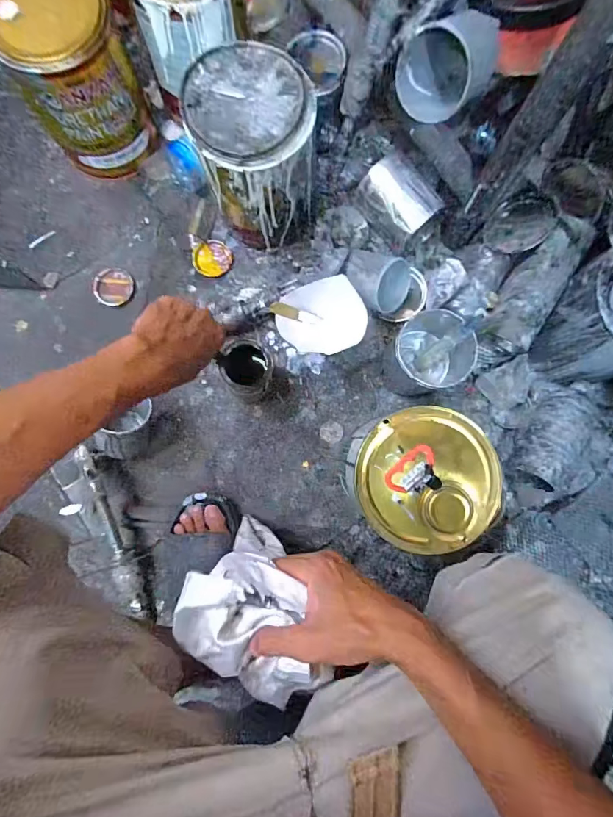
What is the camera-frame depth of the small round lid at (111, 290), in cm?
69.8
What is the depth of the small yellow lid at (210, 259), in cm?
70.5
